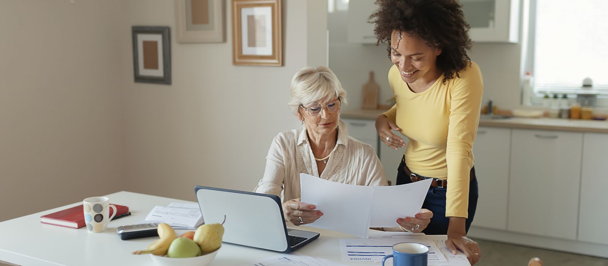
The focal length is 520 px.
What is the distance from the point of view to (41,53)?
2957 mm

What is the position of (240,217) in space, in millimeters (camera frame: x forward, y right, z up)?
(1549, -189, -254)

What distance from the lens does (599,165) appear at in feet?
11.0

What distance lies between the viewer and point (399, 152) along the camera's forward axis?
4.06 m

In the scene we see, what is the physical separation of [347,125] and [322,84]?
2263 mm

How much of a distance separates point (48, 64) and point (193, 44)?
841 mm

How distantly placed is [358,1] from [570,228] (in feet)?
7.54

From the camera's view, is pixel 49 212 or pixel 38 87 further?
pixel 38 87

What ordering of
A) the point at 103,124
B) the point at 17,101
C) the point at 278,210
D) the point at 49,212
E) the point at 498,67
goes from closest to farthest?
1. the point at 278,210
2. the point at 49,212
3. the point at 17,101
4. the point at 103,124
5. the point at 498,67

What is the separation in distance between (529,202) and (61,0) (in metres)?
3.31

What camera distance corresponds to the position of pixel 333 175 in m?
2.08

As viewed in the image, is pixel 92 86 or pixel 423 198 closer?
pixel 423 198

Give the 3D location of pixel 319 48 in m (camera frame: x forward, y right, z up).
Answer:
(2.94, 0.09, 0.48)

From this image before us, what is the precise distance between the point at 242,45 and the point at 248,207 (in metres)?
1.68

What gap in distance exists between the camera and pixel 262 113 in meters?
3.04

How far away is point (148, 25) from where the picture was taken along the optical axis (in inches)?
131

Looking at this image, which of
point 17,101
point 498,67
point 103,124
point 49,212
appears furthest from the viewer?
point 498,67

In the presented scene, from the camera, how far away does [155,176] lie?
138 inches

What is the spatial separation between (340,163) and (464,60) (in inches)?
24.8

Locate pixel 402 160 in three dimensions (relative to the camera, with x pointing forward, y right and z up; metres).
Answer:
(2.15, 0.41, -0.11)

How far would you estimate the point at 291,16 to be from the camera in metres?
2.84

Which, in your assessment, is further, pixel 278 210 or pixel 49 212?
pixel 49 212

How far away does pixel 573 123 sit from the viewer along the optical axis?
11.8ft
